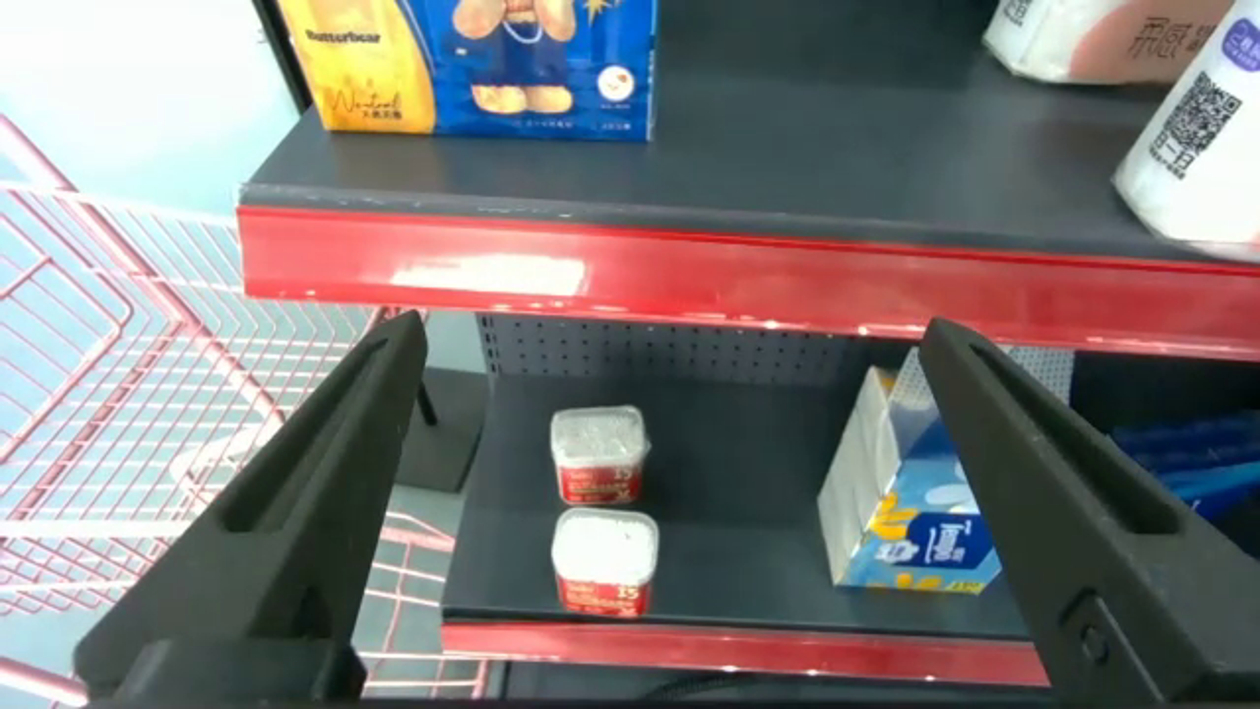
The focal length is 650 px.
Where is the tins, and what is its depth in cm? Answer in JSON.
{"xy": [597, 457], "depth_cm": 60.1}
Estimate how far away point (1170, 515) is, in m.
0.079
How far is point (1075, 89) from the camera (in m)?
0.369
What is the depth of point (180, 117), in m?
0.833
